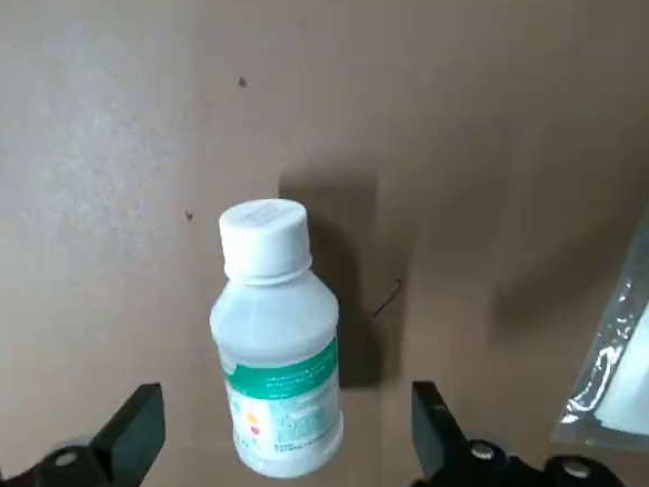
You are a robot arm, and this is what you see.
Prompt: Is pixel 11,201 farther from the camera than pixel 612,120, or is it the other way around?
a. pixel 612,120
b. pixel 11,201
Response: b

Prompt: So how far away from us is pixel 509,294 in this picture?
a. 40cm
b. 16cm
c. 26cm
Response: b

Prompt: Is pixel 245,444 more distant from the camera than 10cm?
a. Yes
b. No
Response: a

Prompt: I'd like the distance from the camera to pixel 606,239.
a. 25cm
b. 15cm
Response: b

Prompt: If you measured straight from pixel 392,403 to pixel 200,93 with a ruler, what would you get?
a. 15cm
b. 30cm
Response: a

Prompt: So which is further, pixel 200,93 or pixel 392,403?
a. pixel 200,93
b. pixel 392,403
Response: b

